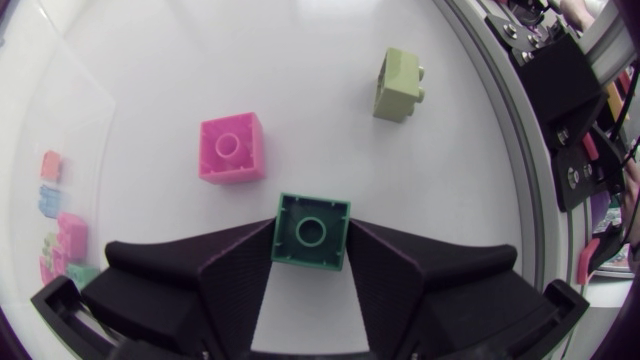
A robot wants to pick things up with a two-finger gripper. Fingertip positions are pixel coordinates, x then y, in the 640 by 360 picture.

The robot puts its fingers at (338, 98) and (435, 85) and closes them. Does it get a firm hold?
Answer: Yes

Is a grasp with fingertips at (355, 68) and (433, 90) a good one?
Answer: Yes

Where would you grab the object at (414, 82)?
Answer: [[358, 86], [428, 104]]

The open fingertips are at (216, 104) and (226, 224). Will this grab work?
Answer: Yes

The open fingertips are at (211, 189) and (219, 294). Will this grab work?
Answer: No

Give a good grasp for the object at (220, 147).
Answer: [[196, 161], [283, 148]]

